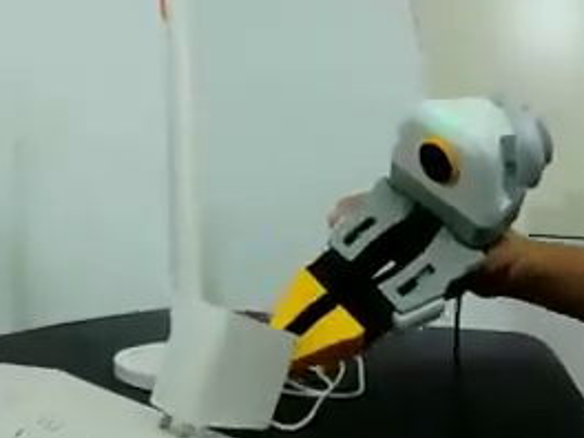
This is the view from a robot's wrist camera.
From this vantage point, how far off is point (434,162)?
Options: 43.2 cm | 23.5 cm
23.5 cm
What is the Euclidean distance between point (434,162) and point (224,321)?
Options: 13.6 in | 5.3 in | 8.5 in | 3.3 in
5.3 in
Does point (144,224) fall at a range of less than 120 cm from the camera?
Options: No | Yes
Yes
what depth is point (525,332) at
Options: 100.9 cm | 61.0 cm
61.0 cm
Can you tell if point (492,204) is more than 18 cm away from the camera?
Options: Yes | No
Yes
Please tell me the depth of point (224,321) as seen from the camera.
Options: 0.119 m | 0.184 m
0.184 m
